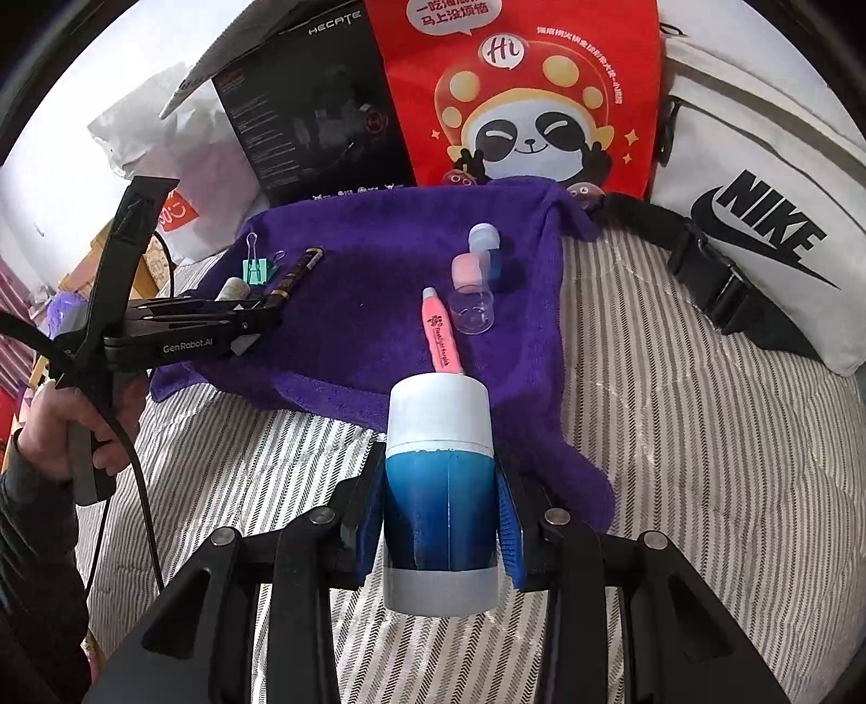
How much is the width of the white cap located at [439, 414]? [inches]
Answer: 1.3 inches.
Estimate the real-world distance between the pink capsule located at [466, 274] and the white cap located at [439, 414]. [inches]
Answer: 5.5 inches.
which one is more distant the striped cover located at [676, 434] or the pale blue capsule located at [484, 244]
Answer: The pale blue capsule.
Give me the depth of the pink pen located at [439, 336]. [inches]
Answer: 7.7 inches.
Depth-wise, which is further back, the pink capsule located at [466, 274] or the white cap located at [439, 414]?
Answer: The pink capsule.
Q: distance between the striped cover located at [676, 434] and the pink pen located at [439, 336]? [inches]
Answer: 5.9 inches.
